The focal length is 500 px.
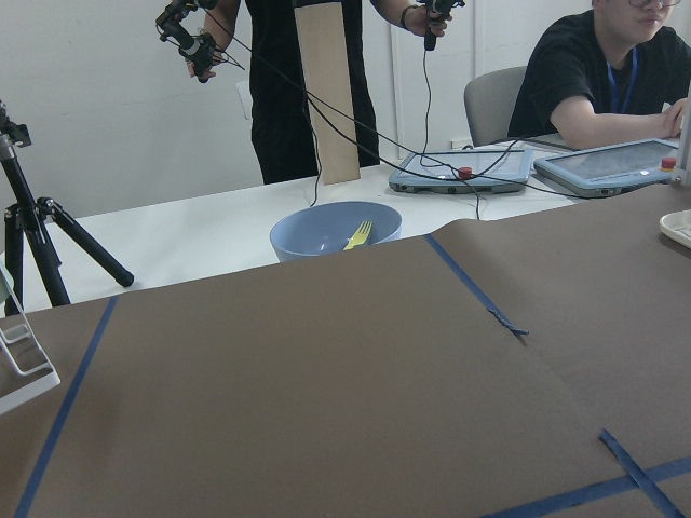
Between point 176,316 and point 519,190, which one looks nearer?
point 176,316

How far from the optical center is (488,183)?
100.2 centimetres

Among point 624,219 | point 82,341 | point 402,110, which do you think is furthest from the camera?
point 402,110

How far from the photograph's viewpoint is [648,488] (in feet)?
0.987

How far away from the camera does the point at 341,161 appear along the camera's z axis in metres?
1.179

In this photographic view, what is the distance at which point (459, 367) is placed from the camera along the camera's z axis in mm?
418

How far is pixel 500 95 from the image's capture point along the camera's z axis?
61.49 inches

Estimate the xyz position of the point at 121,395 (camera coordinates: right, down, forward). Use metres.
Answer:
(-0.196, 0.117, 0.439)

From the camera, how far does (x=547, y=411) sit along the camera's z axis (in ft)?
1.194

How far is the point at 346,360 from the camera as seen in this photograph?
44.3 cm

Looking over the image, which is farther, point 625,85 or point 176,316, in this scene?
point 625,85

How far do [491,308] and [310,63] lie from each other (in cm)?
79.8

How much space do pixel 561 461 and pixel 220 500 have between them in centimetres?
22.5

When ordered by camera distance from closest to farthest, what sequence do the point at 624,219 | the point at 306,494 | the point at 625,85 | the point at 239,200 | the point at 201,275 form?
1. the point at 306,494
2. the point at 624,219
3. the point at 201,275
4. the point at 239,200
5. the point at 625,85

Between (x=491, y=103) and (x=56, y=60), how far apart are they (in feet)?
5.702

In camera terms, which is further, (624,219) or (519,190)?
(519,190)

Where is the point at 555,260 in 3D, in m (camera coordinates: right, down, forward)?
(0.231, -0.001, 0.555)

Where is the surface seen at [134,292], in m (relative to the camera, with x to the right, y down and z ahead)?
(-0.255, 0.038, 0.607)

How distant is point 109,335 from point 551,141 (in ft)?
3.653

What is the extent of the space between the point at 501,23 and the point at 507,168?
5.482 feet

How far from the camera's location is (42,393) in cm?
45.6

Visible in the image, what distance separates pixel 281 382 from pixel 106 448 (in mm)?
142

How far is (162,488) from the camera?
345mm
